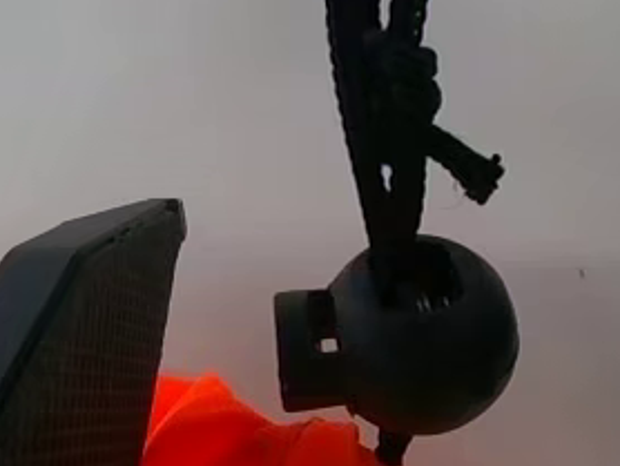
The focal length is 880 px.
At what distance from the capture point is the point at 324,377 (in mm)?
102

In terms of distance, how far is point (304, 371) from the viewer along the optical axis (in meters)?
0.102

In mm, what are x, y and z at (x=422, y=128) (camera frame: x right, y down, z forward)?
(12, -11, 93)

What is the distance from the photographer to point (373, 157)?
3.74 inches

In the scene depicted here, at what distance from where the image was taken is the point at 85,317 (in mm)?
77

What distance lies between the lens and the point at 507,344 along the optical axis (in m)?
0.099

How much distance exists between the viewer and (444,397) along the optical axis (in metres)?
0.097

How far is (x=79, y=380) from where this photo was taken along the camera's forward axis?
7.5 centimetres

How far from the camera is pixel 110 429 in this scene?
0.082 metres

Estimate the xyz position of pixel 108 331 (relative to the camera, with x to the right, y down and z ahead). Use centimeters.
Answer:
(-1.8, 0.9, 8.2)

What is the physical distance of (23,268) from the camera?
0.252 feet
